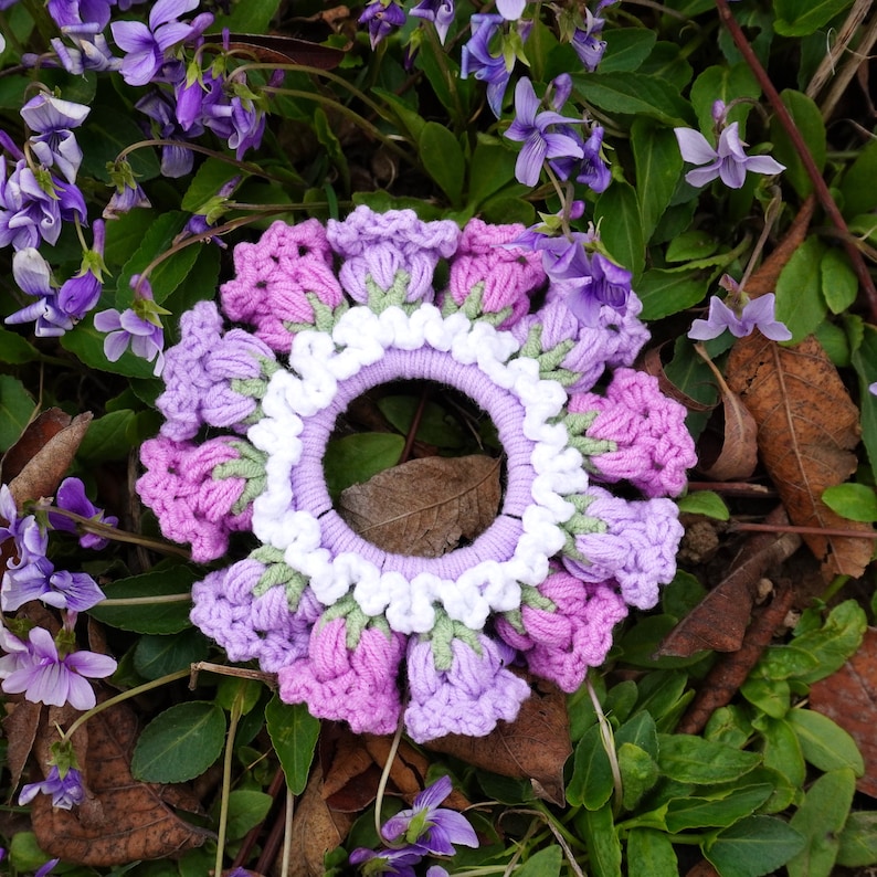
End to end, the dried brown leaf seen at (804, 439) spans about 5.5 centimeters.
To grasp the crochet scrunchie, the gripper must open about 10.2 centimeters.
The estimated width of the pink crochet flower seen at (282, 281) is 2.4 centimeters.
